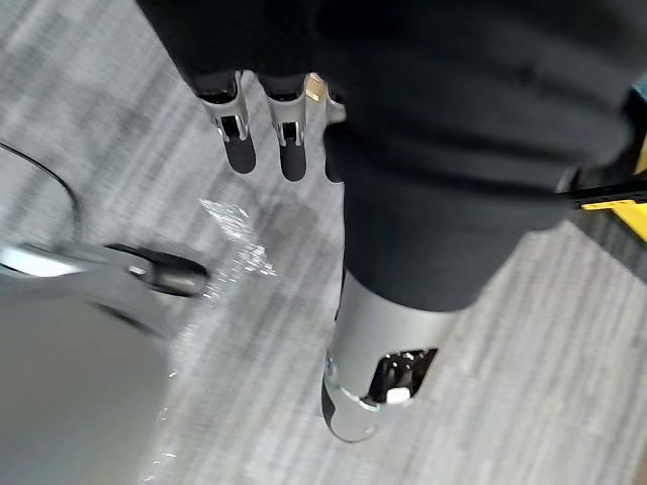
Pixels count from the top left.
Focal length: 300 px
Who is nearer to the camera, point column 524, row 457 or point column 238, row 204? Point column 238, row 204.
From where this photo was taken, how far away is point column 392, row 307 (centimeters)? 8.0 centimeters.
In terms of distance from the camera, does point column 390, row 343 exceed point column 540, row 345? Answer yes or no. No.
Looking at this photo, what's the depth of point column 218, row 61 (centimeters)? 7.6 centimeters.
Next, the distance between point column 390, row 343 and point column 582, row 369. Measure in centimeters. 112.7 centimeters.
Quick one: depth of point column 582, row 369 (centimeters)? 89.5 centimeters.
